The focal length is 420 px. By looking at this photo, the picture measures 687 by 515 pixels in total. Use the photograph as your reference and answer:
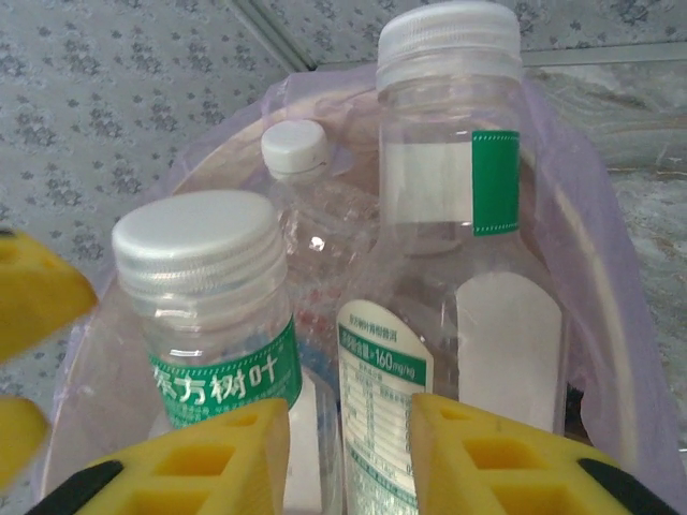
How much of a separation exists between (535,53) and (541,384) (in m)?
0.53

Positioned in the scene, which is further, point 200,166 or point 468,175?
point 200,166

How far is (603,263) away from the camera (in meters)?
0.10

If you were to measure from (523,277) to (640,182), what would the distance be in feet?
1.21

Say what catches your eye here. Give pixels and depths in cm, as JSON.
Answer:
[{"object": "pink bag", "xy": [601, 268], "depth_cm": 10.1}, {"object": "tall bottle", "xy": [456, 215], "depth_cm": 10.8}]

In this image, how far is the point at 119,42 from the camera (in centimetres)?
59.1

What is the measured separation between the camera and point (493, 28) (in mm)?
109

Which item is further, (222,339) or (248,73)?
(248,73)

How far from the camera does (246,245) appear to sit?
96 millimetres

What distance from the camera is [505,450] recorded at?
2.79 inches

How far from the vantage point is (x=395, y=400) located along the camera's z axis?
103 mm

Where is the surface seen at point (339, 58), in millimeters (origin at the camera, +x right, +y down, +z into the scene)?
(-9, -356, 745)

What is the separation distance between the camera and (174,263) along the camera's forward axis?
90 mm

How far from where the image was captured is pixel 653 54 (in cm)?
42.9

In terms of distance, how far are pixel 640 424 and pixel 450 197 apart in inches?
2.59

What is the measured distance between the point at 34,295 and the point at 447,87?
0.14 meters

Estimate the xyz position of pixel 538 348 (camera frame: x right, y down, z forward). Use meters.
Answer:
(0.048, 0.022, 0.103)

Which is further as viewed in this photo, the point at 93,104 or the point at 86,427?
the point at 93,104
